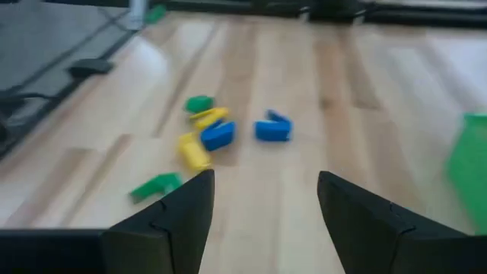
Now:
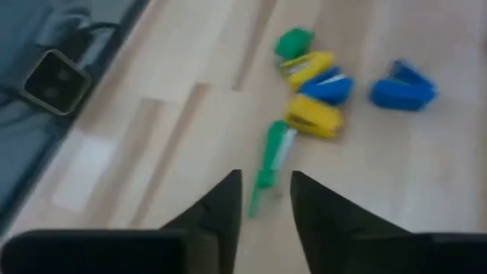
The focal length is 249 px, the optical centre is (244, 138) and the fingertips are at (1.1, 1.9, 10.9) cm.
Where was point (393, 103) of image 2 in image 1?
[267, 136]
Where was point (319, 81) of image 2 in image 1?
[216, 126]
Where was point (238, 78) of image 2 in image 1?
[158, 129]
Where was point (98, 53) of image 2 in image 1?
[28, 117]
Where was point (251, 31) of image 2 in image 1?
[168, 99]
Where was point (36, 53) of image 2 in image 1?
out of view
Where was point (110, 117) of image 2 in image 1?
[34, 164]
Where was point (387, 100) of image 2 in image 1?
[264, 134]
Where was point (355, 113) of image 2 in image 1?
[245, 145]
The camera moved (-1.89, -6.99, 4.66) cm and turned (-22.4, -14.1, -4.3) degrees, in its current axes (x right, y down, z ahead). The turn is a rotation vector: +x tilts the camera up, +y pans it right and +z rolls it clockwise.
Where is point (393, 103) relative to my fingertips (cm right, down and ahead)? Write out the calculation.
Same point in image 1: (267, 136)
Lens distortion: small
Corrected for the turn = (267, 136) rotated by (22.4, 14.1, 4.3) degrees = (341, 34)
Shift in y = 34 − 103 = -69 px
Pixels from centre = 34 − 138 = -104 px
Depth = (focal length × move down − pixels from centre × move ahead) ÷ shift = (249 × (-6.99) − (-104) × 4.66) ÷ (-69) = (-1740.51 − (-484.64)) ÷ (-69) = -1255.87 ÷ (-69) = 18.2 cm
Right of the camera ≈ 11.0 cm
Down from the camera ≈ -2.6 cm
From the fingertips = (right, down, depth) − fingertips = (11.0, -2.6, 18.2) − (1.1, 1.9, 10.9) = (9.9, -4.5, 7.3) cm
Between the fingers? no
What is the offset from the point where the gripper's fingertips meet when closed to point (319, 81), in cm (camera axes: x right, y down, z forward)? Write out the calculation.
Same point in image 1: (216, 126)
Lens distortion: small
Corrected for the turn = (216, 126) rotated by (22.4, 14.1, 4.3) degrees = (284, 20)
Shift in y = 20 − 81 = -61 px
Pixels from centre = 20 − 138 = -118 px
Depth = (focal length × move down − pixels from centre × move ahead) ÷ shift = (249 × (-6.99) − (-118) × 4.66) ÷ (-61) = (-1740.51 − (-549.88)) ÷ (-61) = -1190.63 ÷ (-61) = 19.5 cm
Right of the camera = (x − centre x) × depth ÷ focal length = (319 − 244) × 19.5 ÷ 249 = 5.9 cm
Down from the camera = (y − centre y) × depth ÷ focal length = (81 − 138) × 19.5 ÷ 249 = -4.5 cm
From the fingertips = (right, down, depth) − fingertips = (5.9, -4.5, 19.5) − (1.1, 1.9, 10.9) = (4.8, -6.4, 8.6) cm
Between the fingers? no
